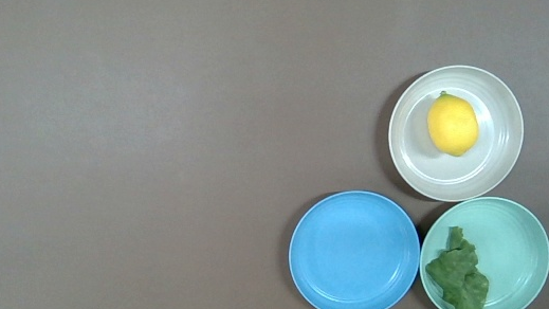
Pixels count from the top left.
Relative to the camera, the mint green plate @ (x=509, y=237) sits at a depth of 62.5 centimetres.
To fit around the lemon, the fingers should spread 7.1 centimetres.
